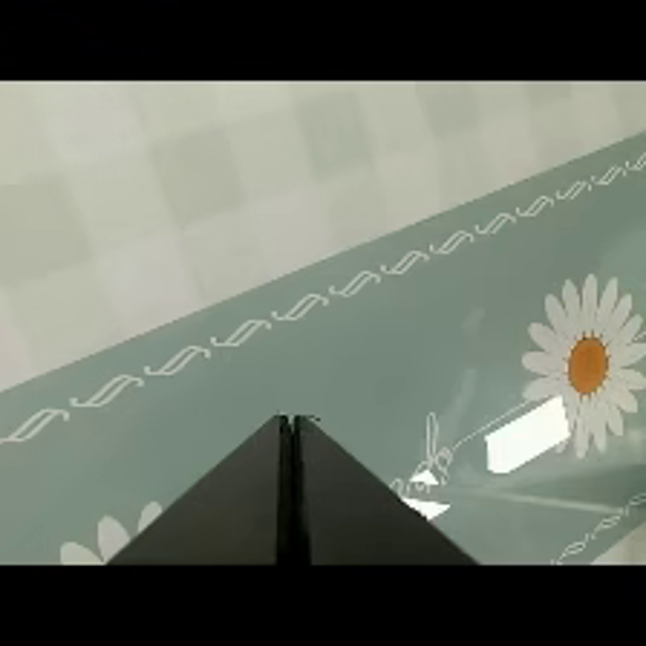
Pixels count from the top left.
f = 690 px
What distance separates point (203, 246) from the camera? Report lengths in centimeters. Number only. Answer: 32.7
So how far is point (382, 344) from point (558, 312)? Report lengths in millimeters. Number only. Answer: 135
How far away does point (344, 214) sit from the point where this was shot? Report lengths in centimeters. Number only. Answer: 36.2
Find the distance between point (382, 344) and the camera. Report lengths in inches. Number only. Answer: 14.9
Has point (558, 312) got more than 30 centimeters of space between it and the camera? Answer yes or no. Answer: Yes
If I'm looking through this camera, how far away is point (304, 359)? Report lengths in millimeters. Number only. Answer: 356
